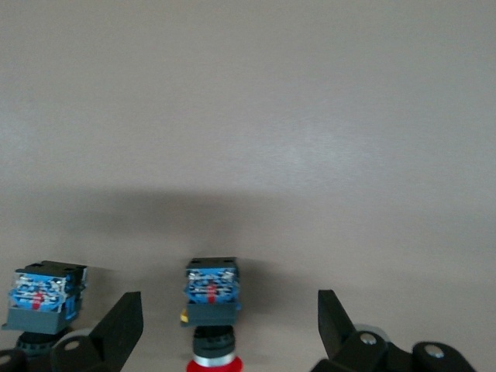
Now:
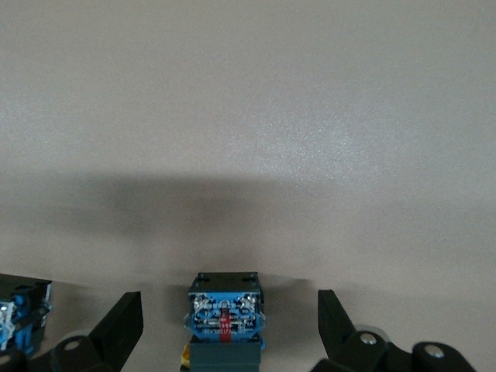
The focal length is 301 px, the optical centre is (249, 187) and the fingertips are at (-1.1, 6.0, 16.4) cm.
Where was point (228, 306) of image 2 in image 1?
[213, 277]
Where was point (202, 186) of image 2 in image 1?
[196, 196]
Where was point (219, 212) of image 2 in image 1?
[209, 214]
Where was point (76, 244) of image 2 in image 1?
[104, 238]
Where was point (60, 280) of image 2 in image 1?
[92, 265]
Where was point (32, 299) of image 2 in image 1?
[76, 277]
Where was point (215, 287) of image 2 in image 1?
[204, 266]
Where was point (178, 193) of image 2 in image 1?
[177, 201]
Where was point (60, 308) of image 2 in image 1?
[93, 285]
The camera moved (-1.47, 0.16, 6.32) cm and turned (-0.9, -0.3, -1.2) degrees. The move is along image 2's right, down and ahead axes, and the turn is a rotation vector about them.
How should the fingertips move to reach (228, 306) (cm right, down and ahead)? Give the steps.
Match in image 1: (213, 277)
Lens distortion: small
Corrected for the turn = (213, 277) rotated by (0.9, 0.3, 1.2) degrees = (213, 271)
Shift in y = 271 - 306 = -35 px
Pixels from centre = 271 - 187 = 84 px
Depth = (focal length * move down - pixels from centre * move ahead) / shift = (301 * 0.16 - 84 * 6.32) / (-35) = (48.16 - 530.88) / (-35) = -482.72 / (-35) = 13.8 cm
Right of the camera = (x - centre x) * depth / focal length = (228 - 249) * 13.8 / 301 = -1.0 cm
Down from the camera = (y - centre y) * depth / focal length = (306 - 187) * 13.8 / 301 = 5.5 cm
From the fingertips = (right, down, depth) - fingertips = (-1.0, 5.5, 13.8) - (-1.1, 6.0, 16.4) = (0.1, -0.5, -2.6) cm
Would the fingertips close on that exact spot? maybe
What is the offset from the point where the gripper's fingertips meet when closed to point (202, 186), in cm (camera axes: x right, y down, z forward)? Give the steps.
Match in image 1: (196, 196)
Lens distortion: small
Corrected for the turn = (196, 196) rotated by (0.9, 0.3, 1.2) degrees = (198, 190)
Shift in x = 198 - 202 = -4 px, too small to triangulate
Estimated depth ≈ 15.8 cm
Right of the camera = (x - centre x) * depth / focal length = (202 - 249) * 15.8 / 301 = -2.5 cm
Down from the camera = (y - centre y) * depth / focal length = (186 - 187) * 15.8 / 301 = -0.1 cm
From the fingertips = (right, down, depth) - fingertips = (-2.5, -0.1, 15.8) - (-1.1, 6.0, 16.4) = (-1.4, -6.1, -0.6) cm
Would the fingertips close on that exact spot? no
